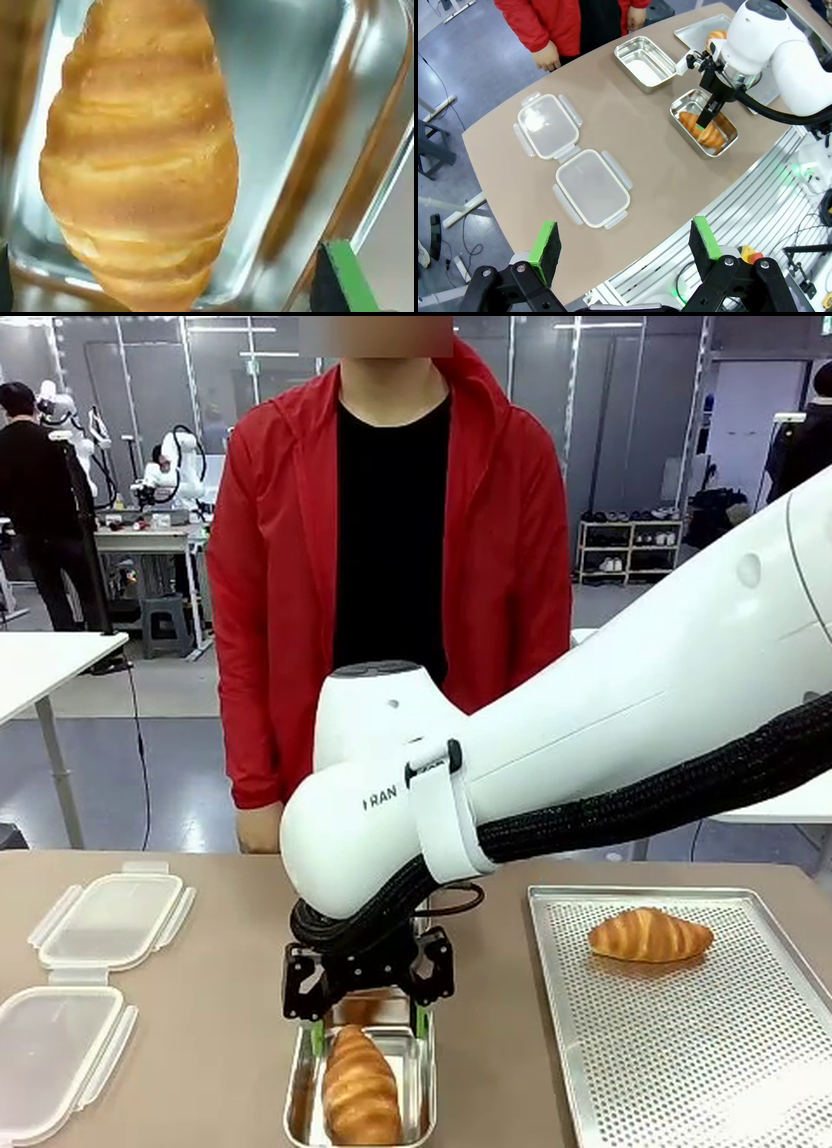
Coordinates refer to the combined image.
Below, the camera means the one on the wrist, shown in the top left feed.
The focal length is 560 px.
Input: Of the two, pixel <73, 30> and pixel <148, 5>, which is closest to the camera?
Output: pixel <148, 5>
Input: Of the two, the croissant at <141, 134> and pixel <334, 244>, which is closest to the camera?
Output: pixel <334, 244>
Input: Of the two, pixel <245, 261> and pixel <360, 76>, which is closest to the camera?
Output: pixel <360, 76>
